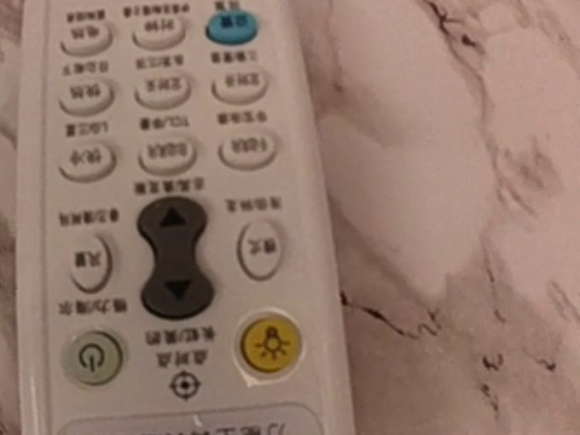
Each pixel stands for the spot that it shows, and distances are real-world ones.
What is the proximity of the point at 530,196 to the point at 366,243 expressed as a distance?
0.040m

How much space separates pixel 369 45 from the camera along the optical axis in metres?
0.129

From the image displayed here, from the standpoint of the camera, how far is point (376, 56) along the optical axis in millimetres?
128

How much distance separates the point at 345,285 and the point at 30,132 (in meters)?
0.063

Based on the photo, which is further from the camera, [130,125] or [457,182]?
[457,182]

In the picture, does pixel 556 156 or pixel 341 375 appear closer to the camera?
pixel 341 375

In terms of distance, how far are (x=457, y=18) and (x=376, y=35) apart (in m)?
0.023

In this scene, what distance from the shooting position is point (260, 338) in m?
0.084

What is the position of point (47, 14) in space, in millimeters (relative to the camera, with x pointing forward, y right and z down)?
(95, -41, -36)

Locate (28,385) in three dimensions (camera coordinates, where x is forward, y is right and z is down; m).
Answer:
(0.077, -0.037, 0.024)

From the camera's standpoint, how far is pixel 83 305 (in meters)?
0.081

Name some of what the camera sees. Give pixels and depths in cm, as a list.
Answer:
- face-up remote control (174, 319): 8.3 cm

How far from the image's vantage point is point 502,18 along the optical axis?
13.8cm

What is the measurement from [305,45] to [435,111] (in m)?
0.031

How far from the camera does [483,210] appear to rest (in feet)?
0.399

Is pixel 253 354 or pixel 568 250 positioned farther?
pixel 568 250

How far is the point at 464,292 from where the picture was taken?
0.380 ft

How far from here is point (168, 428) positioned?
0.078 metres
